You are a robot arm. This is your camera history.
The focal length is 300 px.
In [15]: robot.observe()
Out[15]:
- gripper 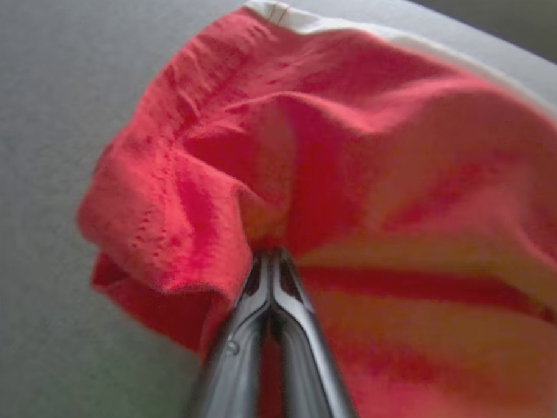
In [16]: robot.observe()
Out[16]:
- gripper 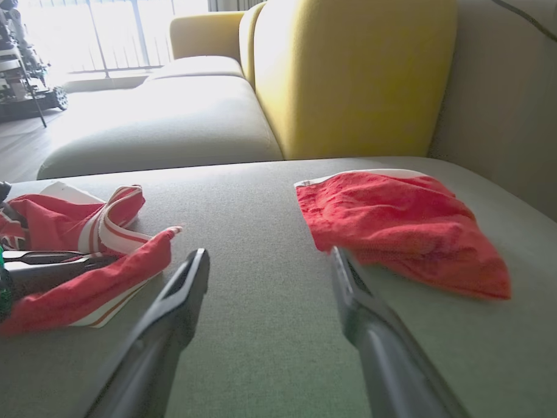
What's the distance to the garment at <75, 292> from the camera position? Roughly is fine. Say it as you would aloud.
Twenty-one centimetres.

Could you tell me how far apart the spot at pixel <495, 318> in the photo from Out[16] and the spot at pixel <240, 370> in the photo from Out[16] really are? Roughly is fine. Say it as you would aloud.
Twenty-one centimetres.

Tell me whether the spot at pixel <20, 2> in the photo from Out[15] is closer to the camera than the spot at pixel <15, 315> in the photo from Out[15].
No.

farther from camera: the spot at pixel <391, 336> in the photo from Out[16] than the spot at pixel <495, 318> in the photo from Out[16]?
No.

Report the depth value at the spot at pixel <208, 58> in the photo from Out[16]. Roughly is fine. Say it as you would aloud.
Two hundred thirty-eight centimetres.

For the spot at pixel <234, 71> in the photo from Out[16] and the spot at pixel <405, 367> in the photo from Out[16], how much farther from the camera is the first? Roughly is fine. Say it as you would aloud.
One hundred eighty centimetres.

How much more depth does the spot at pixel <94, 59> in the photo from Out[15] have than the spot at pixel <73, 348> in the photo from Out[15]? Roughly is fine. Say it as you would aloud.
Nine centimetres.

